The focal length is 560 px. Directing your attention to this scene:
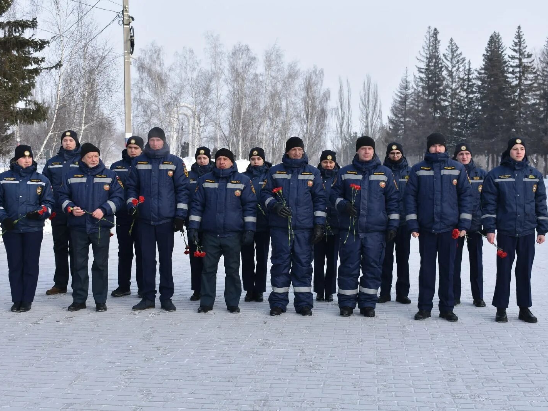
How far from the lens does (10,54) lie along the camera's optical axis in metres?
18.8

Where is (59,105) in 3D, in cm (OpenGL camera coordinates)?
(-836, 389, -2170)

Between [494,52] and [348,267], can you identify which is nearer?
[348,267]

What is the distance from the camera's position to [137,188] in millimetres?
7019

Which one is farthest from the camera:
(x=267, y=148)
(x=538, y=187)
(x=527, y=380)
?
(x=267, y=148)

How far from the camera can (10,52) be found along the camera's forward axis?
1887 centimetres

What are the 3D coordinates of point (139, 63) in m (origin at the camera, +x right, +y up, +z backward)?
(-10.57, 11.14, -43.68)

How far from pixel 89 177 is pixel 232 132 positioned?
1601 inches

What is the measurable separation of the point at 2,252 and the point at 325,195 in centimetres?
750

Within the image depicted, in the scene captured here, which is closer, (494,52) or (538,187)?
(538,187)

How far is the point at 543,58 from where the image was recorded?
6169 centimetres

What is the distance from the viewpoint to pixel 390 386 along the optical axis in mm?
4485

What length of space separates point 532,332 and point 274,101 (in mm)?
43439

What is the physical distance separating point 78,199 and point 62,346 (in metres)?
2.05

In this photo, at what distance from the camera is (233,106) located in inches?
1814

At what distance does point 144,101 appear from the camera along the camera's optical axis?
43.2 meters

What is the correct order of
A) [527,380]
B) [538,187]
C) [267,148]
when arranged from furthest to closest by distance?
[267,148] > [538,187] > [527,380]

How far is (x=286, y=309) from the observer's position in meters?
7.13

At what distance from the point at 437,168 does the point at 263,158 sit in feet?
8.23

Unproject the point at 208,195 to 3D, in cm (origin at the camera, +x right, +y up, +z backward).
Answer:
(-82, 13, -696)

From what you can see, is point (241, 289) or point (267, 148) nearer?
point (241, 289)

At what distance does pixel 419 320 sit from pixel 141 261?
3.52m

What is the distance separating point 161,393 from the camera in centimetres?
429
